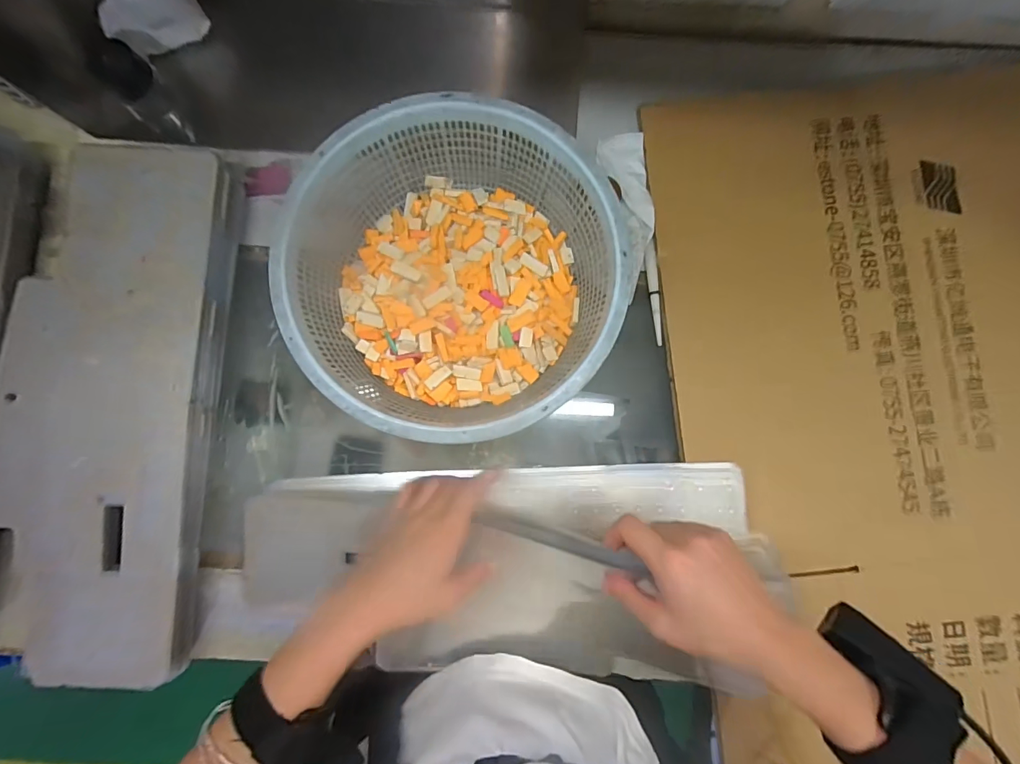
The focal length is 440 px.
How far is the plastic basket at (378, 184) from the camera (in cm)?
37.3
